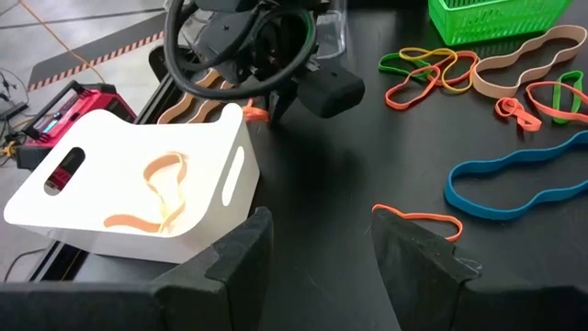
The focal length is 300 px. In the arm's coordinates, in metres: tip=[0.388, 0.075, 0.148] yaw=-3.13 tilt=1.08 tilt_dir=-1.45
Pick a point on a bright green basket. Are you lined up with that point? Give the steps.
Bright green basket: pixel (470, 21)
Where the gripper would land if it went straight down: (350, 323)
Offset right in the picture ≈ 0.190 m
Offset up in the picture ≈ 0.320 m
Picture right, in the arm's axes = (cos(yaw), sin(yaw)) = (cos(-3.13), sin(-3.13)) = (-1.000, -0.012)
Picture up, in the arm's axes = (-sin(yaw), cos(yaw)) = (0.012, -1.000)
Move = offset right · picture right + offset up · picture up = 0.190 · (-1.000, -0.012) + 0.320 · (0.012, -1.000) = (-0.186, -0.322) m
Goal = tip + move = (0.388, 0.075) + (-0.186, -0.322) = (0.202, -0.247) m
Distance to move = √((-0.186)² + (-0.322)²) = 0.372 m
Lined up (within 0.02 m)? 0.372 ≥ 0.02, so no
